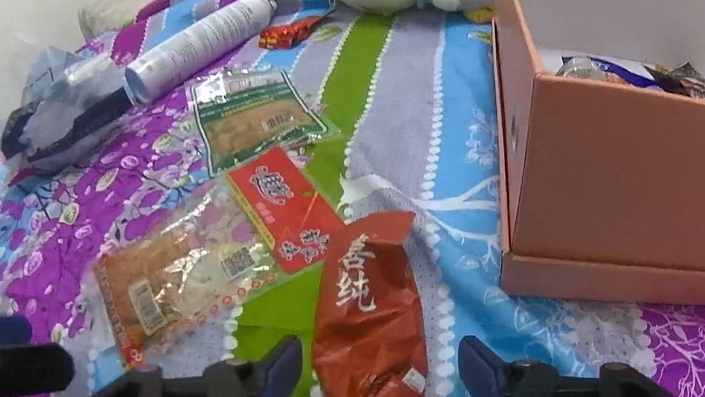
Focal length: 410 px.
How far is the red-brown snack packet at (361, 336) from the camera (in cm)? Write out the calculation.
Actual size ≈ 3.9 cm
Opposite edges: (313, 342), (423, 329)
Size in the image = sqrt((423 - 313)^2 + (342 - 329)^2) = 111 px
Distance from the camera = focal length * actual size / size in the image = 410 * 3.9 / 111 = 14.4 cm
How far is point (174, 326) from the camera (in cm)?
20.2
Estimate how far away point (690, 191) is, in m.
0.12
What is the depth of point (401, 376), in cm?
12.9
